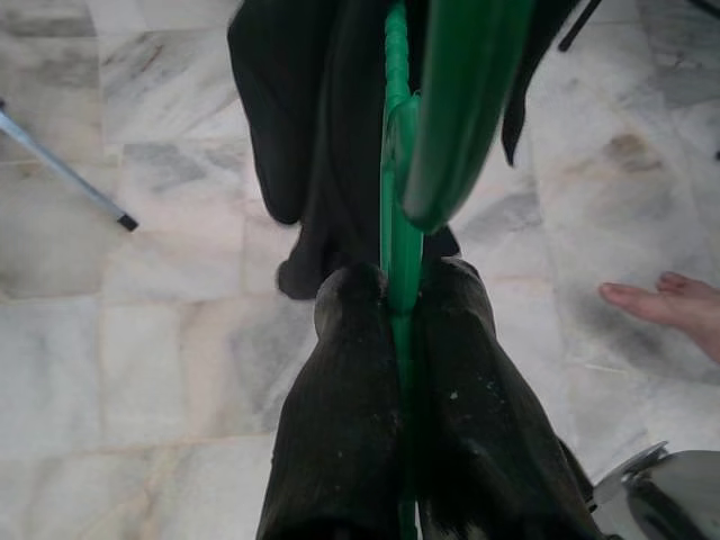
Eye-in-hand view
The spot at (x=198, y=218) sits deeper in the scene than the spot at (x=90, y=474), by 5.3 inches.
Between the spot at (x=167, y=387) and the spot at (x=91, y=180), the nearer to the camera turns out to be the spot at (x=167, y=387).
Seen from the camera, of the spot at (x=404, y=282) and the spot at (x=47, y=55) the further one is the spot at (x=47, y=55).
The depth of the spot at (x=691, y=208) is 35.2 inches.
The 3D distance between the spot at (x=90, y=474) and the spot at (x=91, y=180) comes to 21.9 inches.
